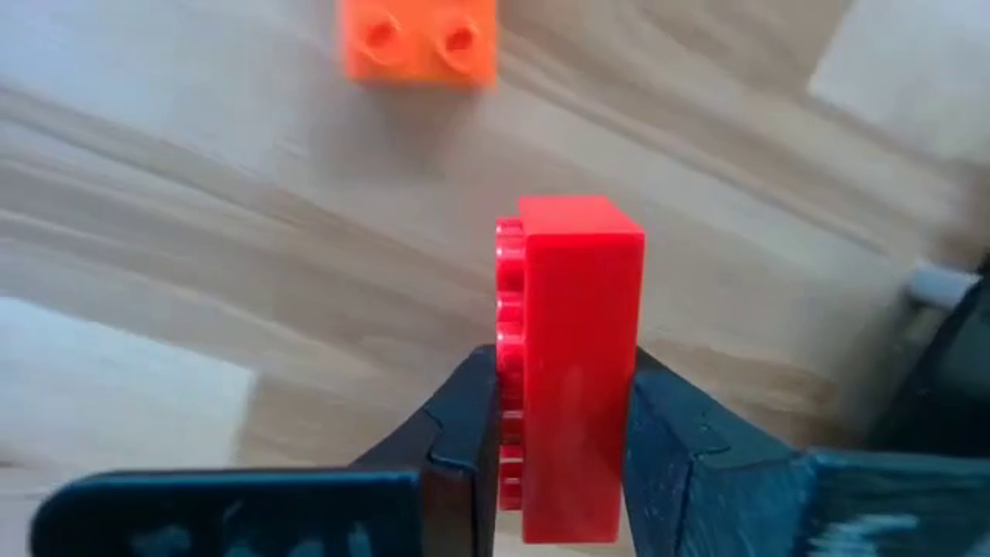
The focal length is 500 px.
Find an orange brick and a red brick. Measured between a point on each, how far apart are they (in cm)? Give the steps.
Orange brick: pixel (421, 39), depth ≈ 10.5 cm
Red brick: pixel (576, 364), depth ≈ 8.6 cm
Difference across the image ≈ 7.1 cm
Depth difference = 10.5 - 8.6 = 1.9 cm
Straight-line distance = √(difference across the image² + depth difference²) = √(7.1² + 1.9²) = 7.3 cm
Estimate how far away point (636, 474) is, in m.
0.08
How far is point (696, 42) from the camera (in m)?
0.14
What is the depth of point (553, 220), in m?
0.09
